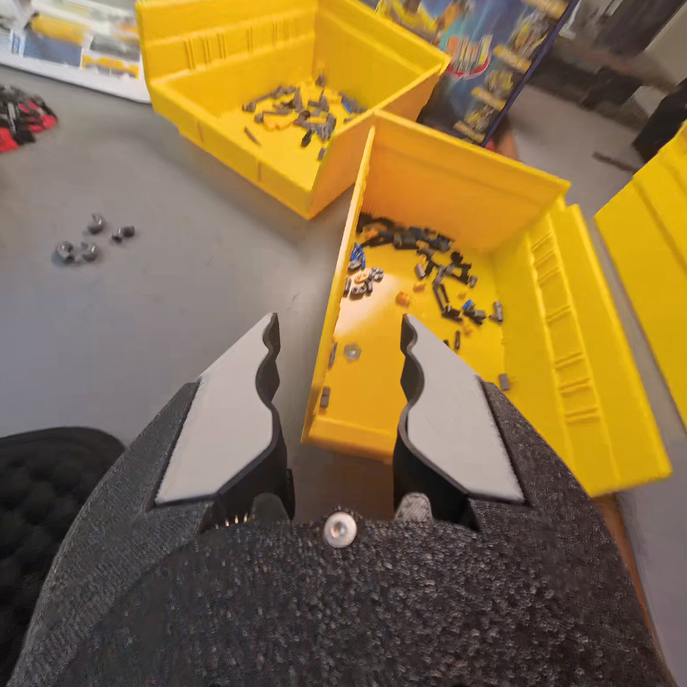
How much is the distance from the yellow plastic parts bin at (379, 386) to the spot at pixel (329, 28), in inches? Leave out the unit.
20.1
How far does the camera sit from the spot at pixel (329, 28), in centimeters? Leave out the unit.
40.8
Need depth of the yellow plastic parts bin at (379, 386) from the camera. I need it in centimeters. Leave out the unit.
25.5
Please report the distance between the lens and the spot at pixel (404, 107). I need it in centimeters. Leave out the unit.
33.6
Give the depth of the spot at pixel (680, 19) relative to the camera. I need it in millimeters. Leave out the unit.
2711
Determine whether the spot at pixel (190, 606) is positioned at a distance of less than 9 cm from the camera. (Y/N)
Y.
